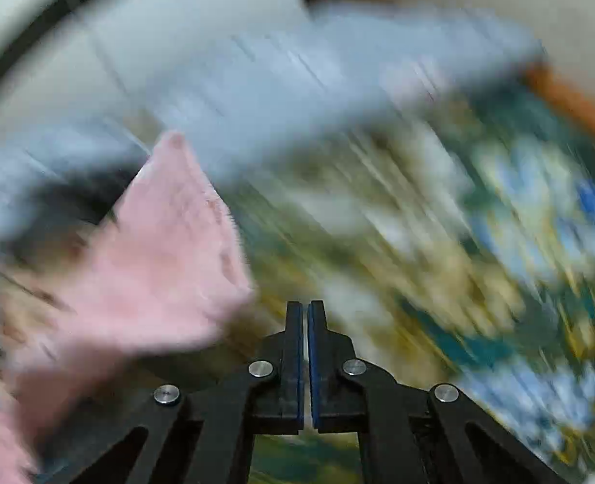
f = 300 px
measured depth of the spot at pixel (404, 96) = 365 mm
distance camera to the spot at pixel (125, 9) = 832 mm
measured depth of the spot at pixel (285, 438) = 211 mm
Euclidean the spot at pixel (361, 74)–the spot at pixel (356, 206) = 249 mm
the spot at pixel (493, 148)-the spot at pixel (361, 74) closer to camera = The spot at pixel (493, 148)
